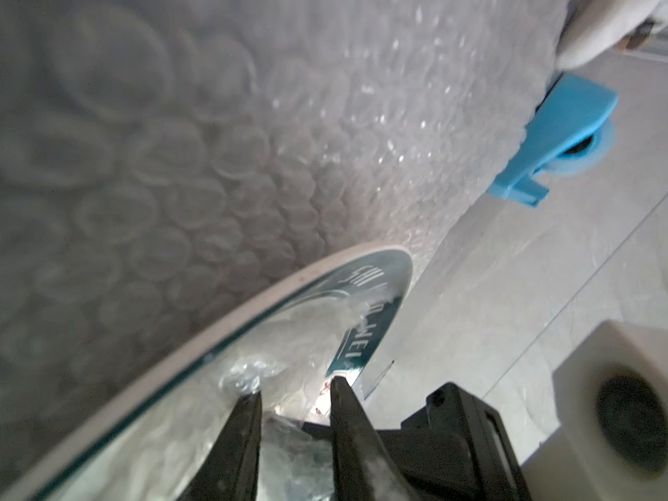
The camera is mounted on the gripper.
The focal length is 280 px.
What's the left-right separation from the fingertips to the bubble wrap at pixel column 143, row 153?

Around 2.2 cm to the left.

